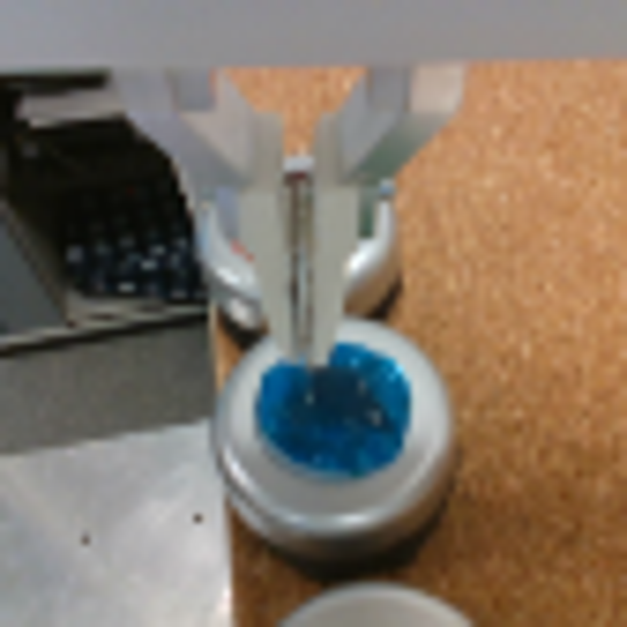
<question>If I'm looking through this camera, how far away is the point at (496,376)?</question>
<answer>About 0.26 meters</answer>
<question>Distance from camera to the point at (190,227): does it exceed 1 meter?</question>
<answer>Yes</answer>
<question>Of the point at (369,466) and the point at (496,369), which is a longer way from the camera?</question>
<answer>The point at (496,369)</answer>
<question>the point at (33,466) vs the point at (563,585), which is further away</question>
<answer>The point at (33,466)</answer>
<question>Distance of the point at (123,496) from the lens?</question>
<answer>About 0.71 meters</answer>
